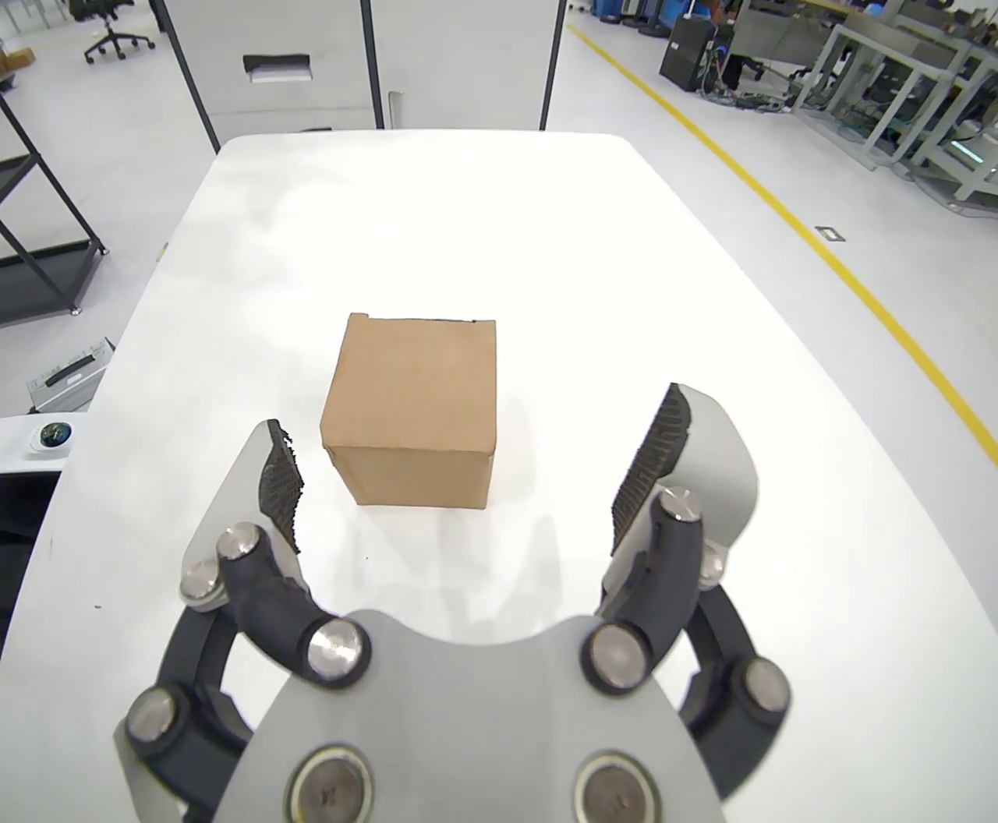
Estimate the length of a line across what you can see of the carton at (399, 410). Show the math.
True span ≈ 7.9 cm
Edges: (324, 407), (496, 416)
Span in the image = √((496 - 324)² + (416 - 407)²) = 172 px
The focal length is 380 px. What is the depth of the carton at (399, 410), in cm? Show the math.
Depth = focal length × true span / span in the image = 380 × 7.9 / 172 = 17.5 cm
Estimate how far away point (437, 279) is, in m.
0.356
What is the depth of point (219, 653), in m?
0.072
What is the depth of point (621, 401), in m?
0.286
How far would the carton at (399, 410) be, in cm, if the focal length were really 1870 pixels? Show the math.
Depth = focal length × true span / span in the image = 1870 × 7.9 / 172 = 85.9 cm
